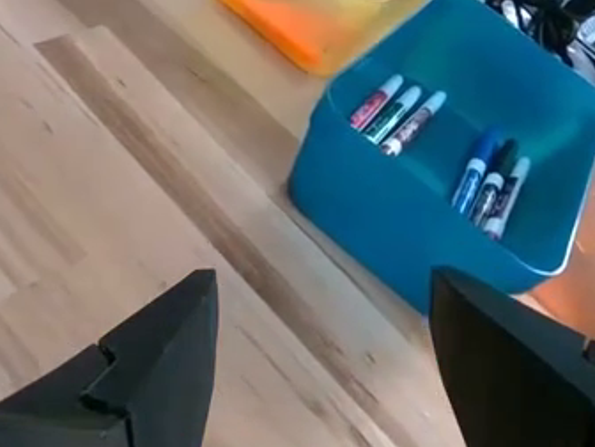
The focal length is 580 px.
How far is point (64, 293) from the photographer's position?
0.218 metres

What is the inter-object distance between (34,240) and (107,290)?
35 mm

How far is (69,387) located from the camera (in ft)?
0.207

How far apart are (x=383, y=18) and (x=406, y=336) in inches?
7.07

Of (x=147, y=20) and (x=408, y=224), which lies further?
(x=147, y=20)

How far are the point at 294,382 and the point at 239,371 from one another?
2.4 centimetres

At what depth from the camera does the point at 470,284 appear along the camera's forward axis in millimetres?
97

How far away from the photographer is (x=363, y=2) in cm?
31.1

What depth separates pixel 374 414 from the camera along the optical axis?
246 mm

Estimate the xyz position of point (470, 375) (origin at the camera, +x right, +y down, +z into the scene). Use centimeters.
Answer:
(2.6, 2.3, 9.0)

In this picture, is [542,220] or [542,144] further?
[542,144]

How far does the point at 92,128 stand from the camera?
0.873ft

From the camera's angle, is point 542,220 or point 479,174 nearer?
point 542,220

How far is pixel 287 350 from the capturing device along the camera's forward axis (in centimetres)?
24.5

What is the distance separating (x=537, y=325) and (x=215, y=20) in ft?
1.038

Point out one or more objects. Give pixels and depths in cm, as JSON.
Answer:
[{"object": "yellow bin", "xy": [270, 18], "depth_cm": 34.7}, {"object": "markers", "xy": [395, 114], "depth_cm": 35.2}, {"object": "blue bin", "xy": [388, 219], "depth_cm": 25.8}]

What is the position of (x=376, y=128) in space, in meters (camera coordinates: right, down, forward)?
(0.046, -0.056, 0.338)

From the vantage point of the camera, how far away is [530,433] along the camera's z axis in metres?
0.074
